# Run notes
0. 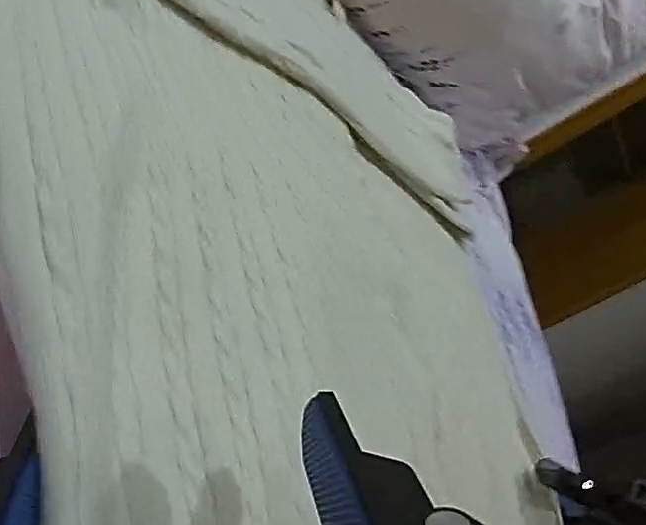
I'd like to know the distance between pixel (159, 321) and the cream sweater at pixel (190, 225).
approx. 3.9 centimetres

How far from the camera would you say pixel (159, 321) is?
approx. 14.9 centimetres

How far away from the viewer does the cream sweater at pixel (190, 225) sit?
approx. 17.8 centimetres

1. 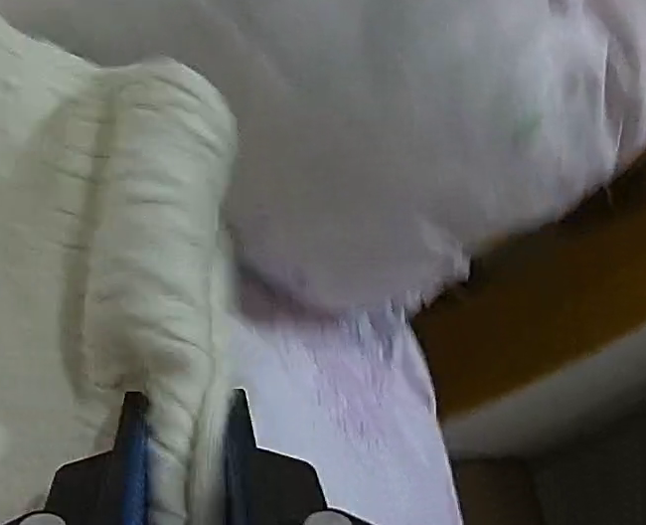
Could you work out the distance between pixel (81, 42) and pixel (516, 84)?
approx. 19.4 centimetres

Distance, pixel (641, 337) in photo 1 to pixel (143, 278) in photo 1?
approx. 173.7 centimetres

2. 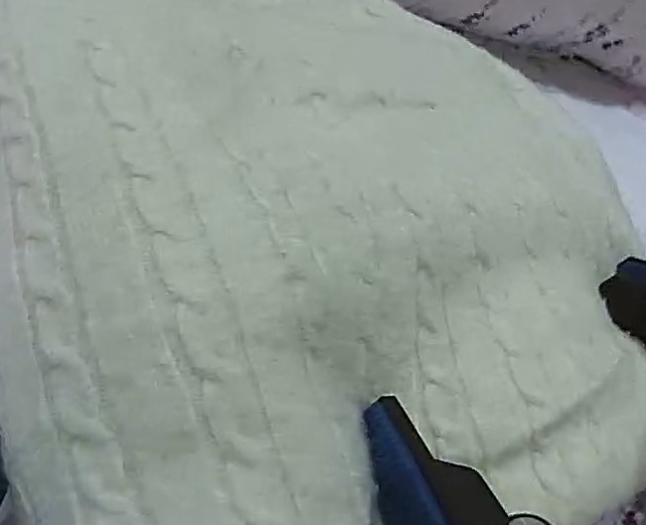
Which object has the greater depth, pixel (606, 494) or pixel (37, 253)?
pixel (606, 494)

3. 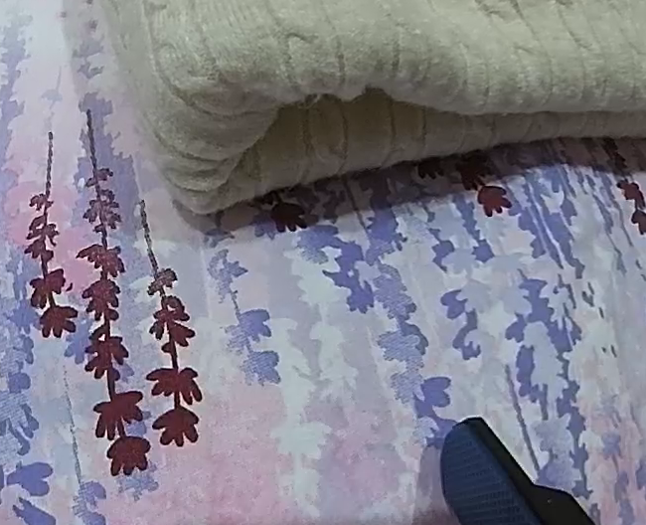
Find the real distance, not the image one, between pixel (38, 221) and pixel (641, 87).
approx. 15.7 centimetres

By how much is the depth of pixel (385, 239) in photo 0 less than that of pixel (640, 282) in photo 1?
116.7 centimetres

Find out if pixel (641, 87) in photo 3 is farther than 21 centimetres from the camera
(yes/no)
no

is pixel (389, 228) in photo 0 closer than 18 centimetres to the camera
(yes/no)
no

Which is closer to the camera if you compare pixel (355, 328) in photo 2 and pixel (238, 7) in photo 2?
pixel (355, 328) in photo 2

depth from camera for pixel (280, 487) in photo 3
approx. 11.2 centimetres

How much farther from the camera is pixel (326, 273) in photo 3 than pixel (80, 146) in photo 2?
2.9 centimetres

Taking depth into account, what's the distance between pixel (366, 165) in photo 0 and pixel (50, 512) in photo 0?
approx. 29.9 centimetres

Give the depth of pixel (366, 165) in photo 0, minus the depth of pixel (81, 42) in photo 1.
18.0 centimetres

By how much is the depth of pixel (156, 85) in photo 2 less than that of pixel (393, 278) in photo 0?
19.0 centimetres

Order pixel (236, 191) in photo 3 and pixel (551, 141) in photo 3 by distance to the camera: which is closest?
pixel (236, 191) in photo 3

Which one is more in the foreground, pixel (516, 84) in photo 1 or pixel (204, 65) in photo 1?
pixel (204, 65) in photo 1

